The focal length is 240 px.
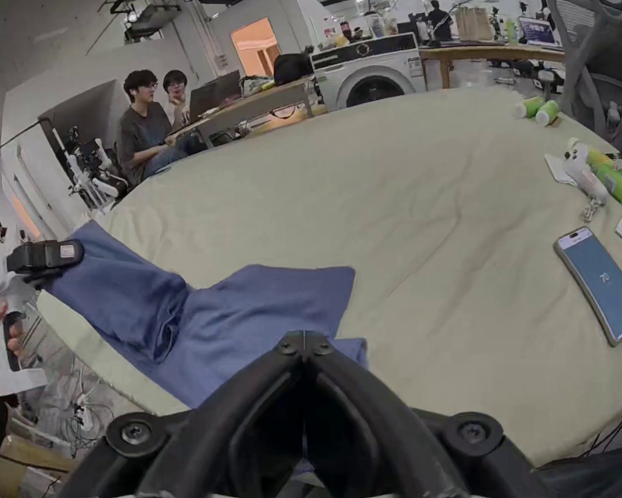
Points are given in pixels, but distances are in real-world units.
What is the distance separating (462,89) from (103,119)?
20.488 ft

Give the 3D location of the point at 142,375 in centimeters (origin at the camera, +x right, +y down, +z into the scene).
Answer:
(-22.4, 17.7, 25.0)

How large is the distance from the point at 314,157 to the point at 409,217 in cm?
35.3

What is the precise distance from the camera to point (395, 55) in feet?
3.059

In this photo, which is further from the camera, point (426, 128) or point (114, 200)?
point (114, 200)

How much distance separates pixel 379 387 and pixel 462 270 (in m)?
0.217

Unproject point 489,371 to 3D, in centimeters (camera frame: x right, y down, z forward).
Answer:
(15.1, 10.8, 15.6)

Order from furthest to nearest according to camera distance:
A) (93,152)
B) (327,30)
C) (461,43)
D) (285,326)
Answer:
1. (93,152)
2. (327,30)
3. (461,43)
4. (285,326)

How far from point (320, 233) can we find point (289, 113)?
1.605m

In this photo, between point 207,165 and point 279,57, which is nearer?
point 207,165

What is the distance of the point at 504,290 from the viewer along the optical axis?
0.650 feet

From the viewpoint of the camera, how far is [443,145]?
43.5cm

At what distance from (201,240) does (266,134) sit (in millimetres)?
737

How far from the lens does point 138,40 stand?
10.619 feet

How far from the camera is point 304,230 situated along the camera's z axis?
0.371 meters

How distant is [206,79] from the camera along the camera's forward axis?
4.639 meters

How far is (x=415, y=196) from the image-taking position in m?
0.348

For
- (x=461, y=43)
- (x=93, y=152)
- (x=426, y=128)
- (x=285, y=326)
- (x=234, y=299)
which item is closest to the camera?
(x=285, y=326)

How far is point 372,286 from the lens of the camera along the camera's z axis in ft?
0.860

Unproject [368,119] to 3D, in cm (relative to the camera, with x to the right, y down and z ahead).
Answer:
(19.1, -41.7, 70.7)

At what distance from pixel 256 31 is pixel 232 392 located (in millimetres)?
6933

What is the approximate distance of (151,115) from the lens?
4.264 feet

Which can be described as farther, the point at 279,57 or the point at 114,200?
the point at 114,200
